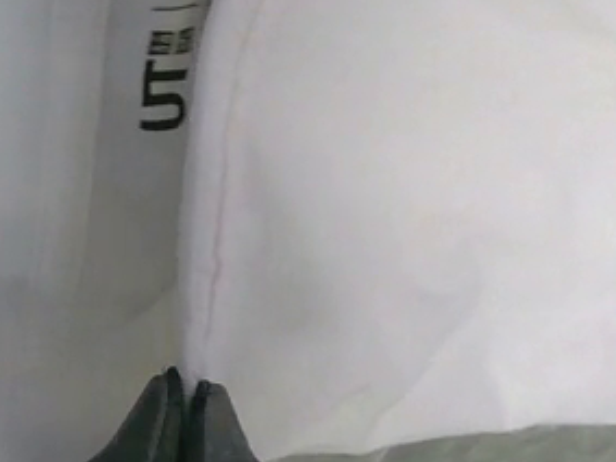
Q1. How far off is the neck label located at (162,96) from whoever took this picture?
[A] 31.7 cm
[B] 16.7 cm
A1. [B]

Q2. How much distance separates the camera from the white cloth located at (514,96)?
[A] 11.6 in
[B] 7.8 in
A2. [B]

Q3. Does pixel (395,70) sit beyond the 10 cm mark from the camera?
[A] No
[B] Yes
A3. [B]

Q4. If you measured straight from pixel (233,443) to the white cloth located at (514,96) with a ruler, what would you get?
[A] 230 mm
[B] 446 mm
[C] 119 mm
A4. [C]

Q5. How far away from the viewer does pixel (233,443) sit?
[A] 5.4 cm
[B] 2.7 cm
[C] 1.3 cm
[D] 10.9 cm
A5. [D]

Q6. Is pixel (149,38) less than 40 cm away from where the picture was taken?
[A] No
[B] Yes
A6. [B]

